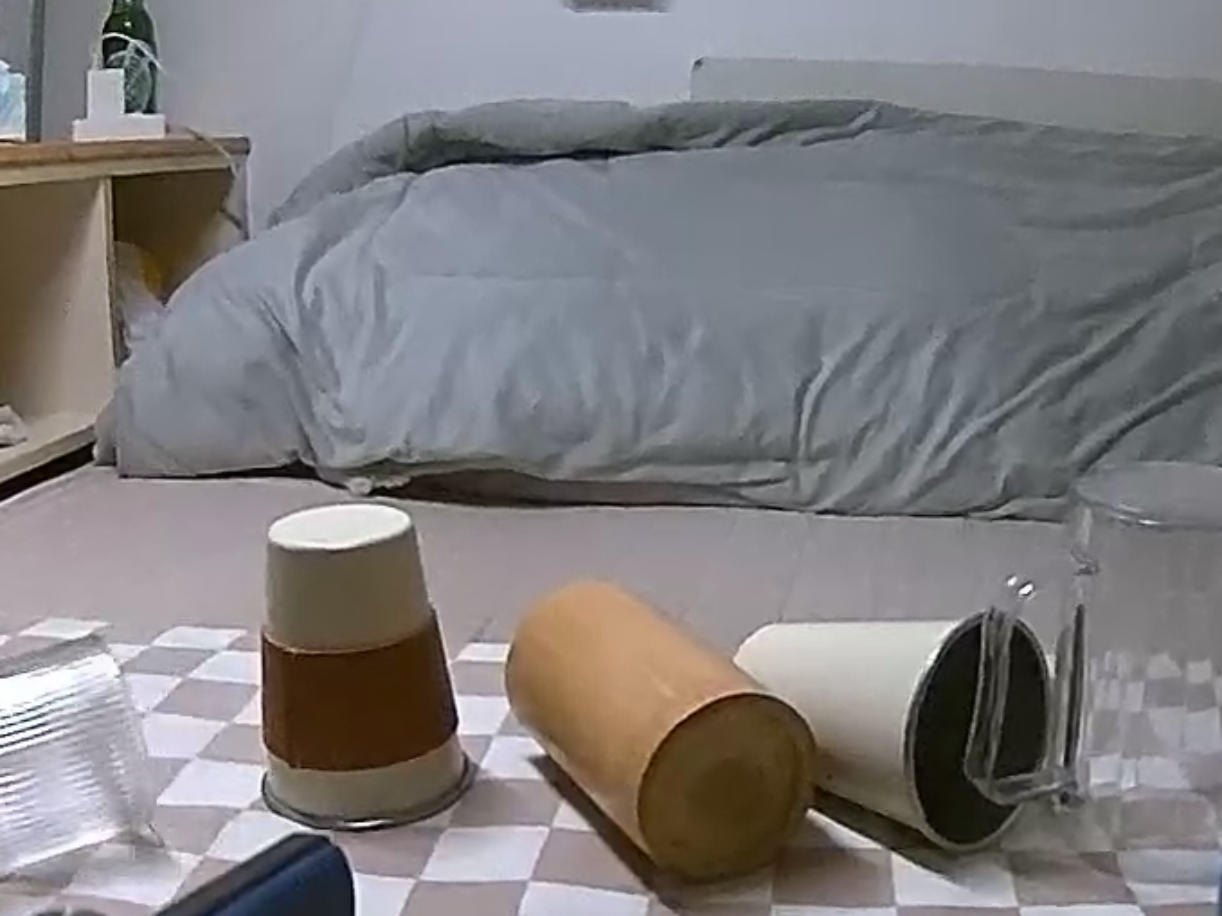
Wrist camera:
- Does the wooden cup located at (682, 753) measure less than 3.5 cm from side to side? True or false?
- false
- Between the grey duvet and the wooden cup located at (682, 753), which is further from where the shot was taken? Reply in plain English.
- The grey duvet, I'd say.
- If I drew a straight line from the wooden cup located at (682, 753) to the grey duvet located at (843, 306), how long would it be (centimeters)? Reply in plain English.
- It's about 84.8 cm.
